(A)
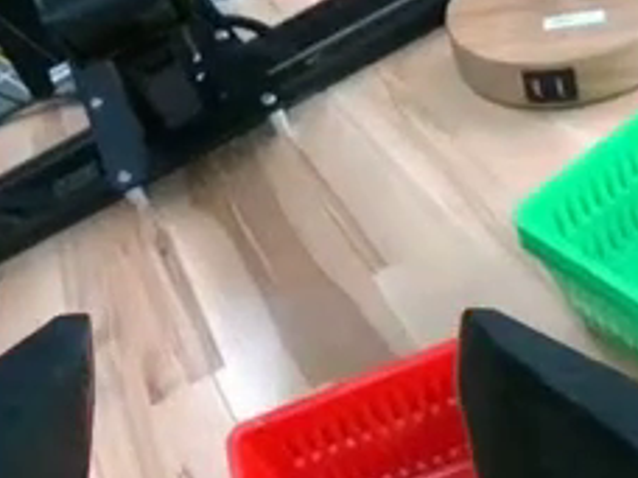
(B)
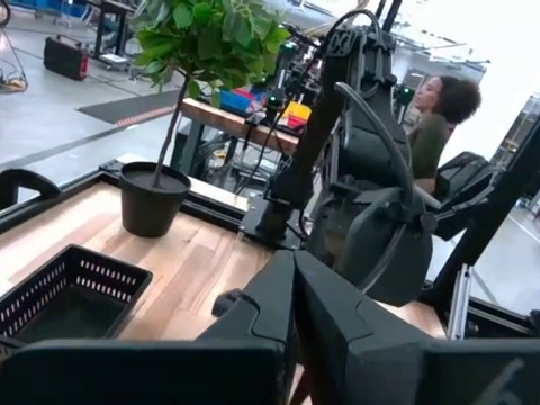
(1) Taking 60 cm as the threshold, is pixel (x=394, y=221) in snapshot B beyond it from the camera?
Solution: No
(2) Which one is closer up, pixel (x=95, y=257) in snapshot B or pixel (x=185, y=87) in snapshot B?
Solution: Pixel (x=95, y=257) in snapshot B is the nearer one.
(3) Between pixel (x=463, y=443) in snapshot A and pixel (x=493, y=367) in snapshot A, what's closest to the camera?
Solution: It looks like pixel (x=493, y=367) in snapshot A is nearer.
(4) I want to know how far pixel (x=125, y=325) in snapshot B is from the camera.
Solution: 44.8 cm, roughly.
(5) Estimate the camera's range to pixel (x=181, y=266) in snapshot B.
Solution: 59.3 cm or so.
